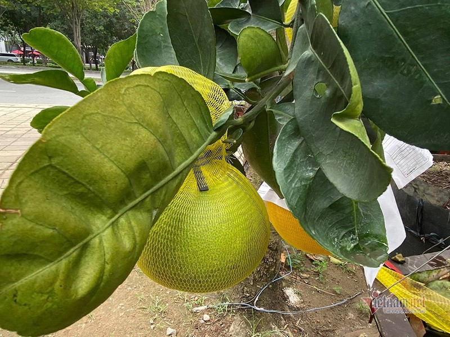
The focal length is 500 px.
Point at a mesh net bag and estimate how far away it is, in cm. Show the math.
Location: (207, 215)
Opposite edges: (204, 291), (211, 81)
Span in the image = √((211 − 204)² + (291 − 81)²) = 210 px
True span ≈ 21.1 cm
Depth = focal length × true span ÷ span in the image = 500 × 21.1 ÷ 210 = 50.2 cm
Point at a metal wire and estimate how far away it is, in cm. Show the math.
Location: (266, 285)
Opposite edges: (194, 309), (361, 292)
Span in the image = √((361 − 194)² + (309 − 292)²) = 168 px
True span ≈ 43.1 cm
Depth = focal length × true span ÷ span in the image = 500 × 43.1 ÷ 168 = 128.3 cm
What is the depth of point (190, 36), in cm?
46.8
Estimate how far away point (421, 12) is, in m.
0.373
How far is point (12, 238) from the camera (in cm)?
31.2
